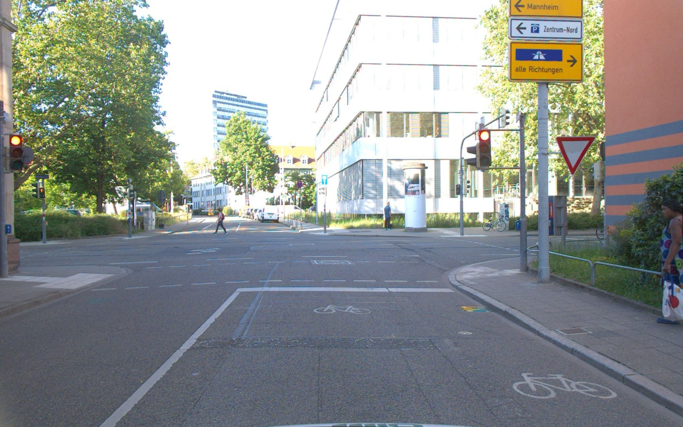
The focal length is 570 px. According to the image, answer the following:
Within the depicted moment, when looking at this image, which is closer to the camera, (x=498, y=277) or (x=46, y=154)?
(x=498, y=277)

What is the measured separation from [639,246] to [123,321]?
8224 mm

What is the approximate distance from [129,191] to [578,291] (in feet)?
132

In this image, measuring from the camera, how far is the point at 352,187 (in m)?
53.4

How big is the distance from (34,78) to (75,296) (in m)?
20.4

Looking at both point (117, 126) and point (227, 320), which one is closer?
point (227, 320)

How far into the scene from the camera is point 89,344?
7052 mm

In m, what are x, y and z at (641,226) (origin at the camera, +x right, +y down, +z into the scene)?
(5.00, 0.26, 9.78)

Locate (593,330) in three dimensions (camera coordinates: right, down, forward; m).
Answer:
(3.15, 1.47, 7.32)

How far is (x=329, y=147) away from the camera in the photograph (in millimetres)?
74193

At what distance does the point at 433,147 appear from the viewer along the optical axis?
47.7 meters

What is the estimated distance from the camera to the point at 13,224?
14.5 meters

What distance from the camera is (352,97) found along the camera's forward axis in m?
53.1

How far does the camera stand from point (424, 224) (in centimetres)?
3634

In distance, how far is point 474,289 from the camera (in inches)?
441

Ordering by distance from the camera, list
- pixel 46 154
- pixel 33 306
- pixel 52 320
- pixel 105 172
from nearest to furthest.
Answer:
pixel 52 320, pixel 33 306, pixel 46 154, pixel 105 172

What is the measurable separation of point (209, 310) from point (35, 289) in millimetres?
5210

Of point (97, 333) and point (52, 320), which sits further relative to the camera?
point (52, 320)

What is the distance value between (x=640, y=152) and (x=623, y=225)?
5.26m

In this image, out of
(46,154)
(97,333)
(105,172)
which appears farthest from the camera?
(105,172)

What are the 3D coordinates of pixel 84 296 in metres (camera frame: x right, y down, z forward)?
(-5.20, 1.63, 11.39)

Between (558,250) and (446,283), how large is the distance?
8.61 ft

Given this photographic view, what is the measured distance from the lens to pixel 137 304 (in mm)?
10074
